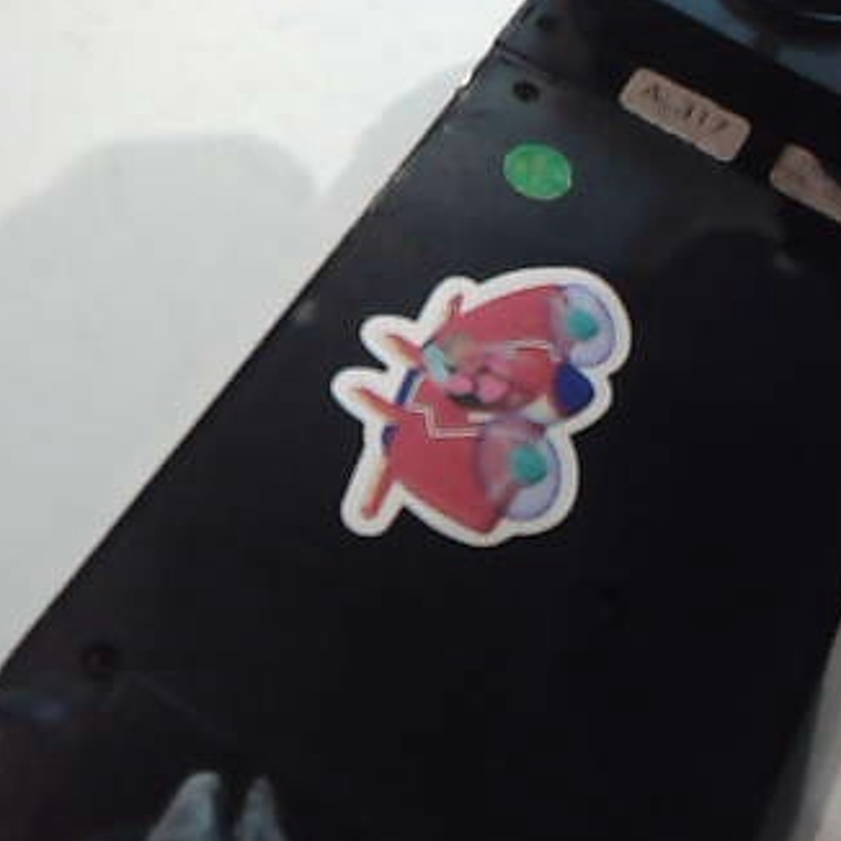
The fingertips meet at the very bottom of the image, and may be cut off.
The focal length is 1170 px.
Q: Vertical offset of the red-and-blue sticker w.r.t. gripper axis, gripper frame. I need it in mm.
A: 3mm up
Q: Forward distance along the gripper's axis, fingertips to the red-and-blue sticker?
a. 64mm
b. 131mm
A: a. 64mm
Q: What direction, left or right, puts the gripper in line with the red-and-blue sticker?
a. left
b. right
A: b. right
